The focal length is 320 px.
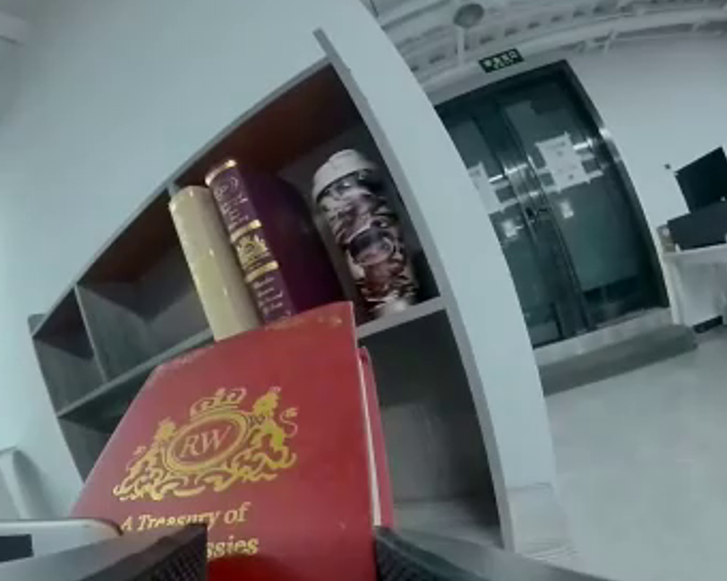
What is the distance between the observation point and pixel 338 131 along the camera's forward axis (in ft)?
1.450

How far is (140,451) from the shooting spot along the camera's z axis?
0.124m

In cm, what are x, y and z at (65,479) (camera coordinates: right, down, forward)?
(-108.3, 64.9, 72.9)

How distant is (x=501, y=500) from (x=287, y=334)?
0.270m

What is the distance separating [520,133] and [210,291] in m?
3.307

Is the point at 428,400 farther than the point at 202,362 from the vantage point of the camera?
Yes

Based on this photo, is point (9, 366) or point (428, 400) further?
point (9, 366)

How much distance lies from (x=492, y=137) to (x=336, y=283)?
10.203 feet

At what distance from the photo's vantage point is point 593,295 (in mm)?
2667

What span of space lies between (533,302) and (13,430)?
371.8 centimetres

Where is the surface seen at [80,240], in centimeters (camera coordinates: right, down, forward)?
(-68.9, -16.6, 63.4)

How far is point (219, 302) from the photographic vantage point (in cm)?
32.9

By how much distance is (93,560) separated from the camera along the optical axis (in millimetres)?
44

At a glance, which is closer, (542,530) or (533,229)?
(542,530)

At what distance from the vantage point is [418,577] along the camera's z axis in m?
0.064

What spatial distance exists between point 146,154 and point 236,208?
43.3 centimetres

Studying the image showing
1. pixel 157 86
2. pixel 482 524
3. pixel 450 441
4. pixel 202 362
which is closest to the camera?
pixel 202 362

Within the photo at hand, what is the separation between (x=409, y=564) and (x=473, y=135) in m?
3.438

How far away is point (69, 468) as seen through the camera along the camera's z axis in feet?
2.333

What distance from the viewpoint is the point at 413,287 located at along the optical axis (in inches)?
14.34

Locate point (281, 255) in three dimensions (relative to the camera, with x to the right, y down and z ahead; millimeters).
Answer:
(-83, -38, 331)

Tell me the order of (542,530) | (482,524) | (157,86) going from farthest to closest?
(157,86) → (482,524) → (542,530)

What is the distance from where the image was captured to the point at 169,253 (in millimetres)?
533
